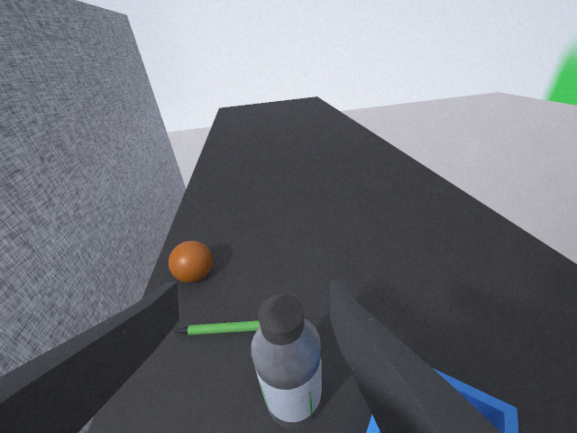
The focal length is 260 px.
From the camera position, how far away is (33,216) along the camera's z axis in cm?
57.0

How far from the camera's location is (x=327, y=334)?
0.928ft

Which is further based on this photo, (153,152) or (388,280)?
(153,152)

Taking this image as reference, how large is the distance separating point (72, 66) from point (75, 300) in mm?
682

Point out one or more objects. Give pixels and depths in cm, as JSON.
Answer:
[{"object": "pen", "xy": [219, 327], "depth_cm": 28.9}, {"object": "bottle", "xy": [288, 362], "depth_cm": 16.8}, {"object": "ball", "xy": [190, 262], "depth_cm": 33.2}]

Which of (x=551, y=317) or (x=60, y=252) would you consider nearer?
(x=551, y=317)

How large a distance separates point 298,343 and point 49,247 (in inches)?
27.76

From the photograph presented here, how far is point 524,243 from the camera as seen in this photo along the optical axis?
374 millimetres

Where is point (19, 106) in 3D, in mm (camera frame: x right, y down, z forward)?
(-600, -244, 575)

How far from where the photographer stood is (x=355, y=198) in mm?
515

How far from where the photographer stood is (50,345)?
56.2 cm

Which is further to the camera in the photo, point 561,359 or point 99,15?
point 99,15

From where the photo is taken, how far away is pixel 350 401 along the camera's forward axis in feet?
0.750

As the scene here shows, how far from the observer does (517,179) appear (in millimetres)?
2062

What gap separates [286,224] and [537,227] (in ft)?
6.133

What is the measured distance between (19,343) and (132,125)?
2.866ft

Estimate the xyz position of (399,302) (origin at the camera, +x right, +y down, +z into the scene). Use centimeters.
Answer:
(13.3, 10.3, 30.9)

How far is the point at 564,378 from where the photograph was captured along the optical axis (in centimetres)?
23.0
